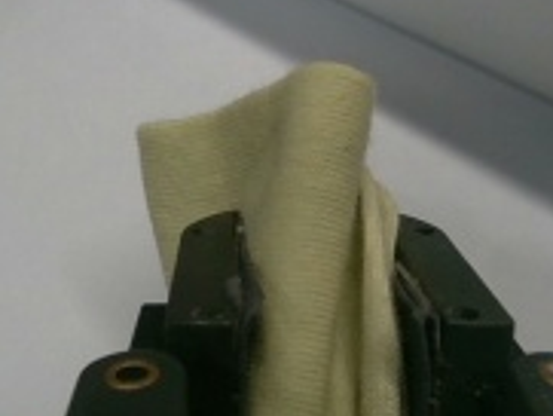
How far does the camera sit from the point at (450,396) in cm? -> 7.8 cm
I'd like the distance from the camera to the point at (514,47). Report lengths in cm. -> 18.1 cm
in the picture how much farther away the point at (111,47) is than the point at (358,377)
Report lengths in cm. -> 15.2 cm
Estimate the distance from the camera to the point at (334,93). Report lengths in cm. -> 9.1 cm
What's the distance from my viewpoint to the point at (362,328) in cm? -> 8.6 cm
